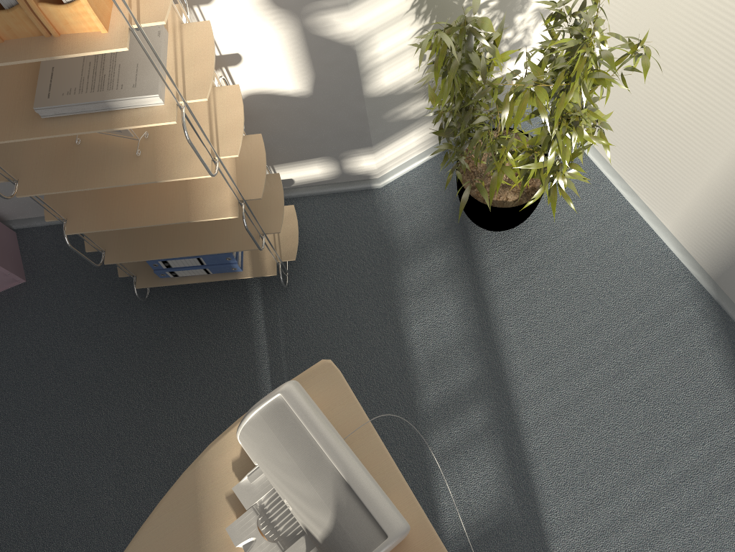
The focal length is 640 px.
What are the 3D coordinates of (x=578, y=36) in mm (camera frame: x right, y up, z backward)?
(530, 601, -1597)

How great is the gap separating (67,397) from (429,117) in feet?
5.78

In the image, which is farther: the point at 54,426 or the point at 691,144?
the point at 54,426

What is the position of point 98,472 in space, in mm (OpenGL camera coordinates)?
(-987, -721, -2337)

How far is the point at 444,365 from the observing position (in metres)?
2.35

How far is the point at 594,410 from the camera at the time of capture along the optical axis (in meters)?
2.24

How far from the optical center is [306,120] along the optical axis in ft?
7.26

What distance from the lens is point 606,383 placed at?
2.27 m

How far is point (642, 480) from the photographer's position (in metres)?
2.14

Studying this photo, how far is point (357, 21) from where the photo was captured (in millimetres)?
1806

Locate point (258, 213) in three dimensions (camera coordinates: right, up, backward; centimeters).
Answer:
(-38, 22, -221)

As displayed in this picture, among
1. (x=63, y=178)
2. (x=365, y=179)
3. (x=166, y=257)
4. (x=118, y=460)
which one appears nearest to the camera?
(x=63, y=178)

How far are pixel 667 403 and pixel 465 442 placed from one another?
28.1 inches

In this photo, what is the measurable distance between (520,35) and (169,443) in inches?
77.6

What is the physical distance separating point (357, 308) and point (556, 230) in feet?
2.75

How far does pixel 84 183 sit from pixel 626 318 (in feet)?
6.14

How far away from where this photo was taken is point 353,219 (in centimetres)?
260

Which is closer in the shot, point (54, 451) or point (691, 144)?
point (691, 144)

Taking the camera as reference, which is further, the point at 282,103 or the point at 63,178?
the point at 282,103

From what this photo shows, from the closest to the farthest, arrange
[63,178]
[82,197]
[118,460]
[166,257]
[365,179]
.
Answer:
1. [63,178]
2. [82,197]
3. [166,257]
4. [118,460]
5. [365,179]

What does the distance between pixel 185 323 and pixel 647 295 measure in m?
1.77

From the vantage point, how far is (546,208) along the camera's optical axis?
253 centimetres

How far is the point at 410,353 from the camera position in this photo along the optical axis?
7.79 ft
